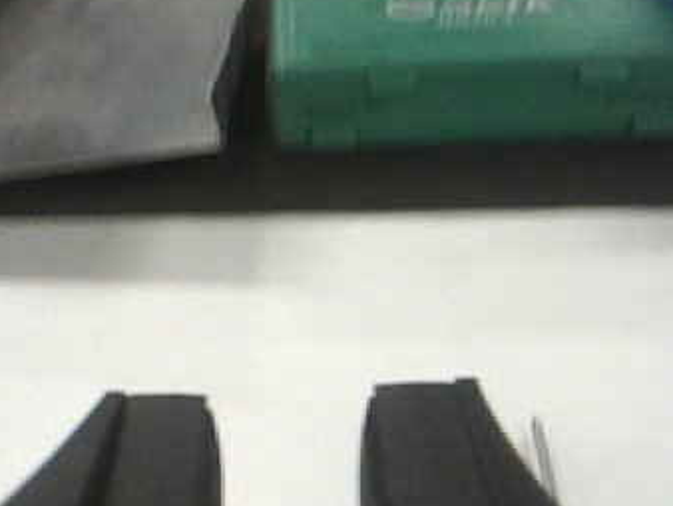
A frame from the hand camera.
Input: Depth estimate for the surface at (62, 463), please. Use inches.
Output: About 4.0 inches.
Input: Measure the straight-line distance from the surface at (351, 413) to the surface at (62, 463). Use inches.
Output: About 18.3 inches.
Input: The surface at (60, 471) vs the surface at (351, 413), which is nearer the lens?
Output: The surface at (60, 471).
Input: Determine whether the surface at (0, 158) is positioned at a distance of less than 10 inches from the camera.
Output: No.
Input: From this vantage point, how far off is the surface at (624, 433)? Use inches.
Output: About 21.5 inches.
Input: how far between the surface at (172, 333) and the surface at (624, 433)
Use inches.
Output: About 10.8 inches.
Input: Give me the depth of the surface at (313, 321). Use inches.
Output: About 24.9 inches.
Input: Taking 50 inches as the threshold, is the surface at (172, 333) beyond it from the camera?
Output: No.
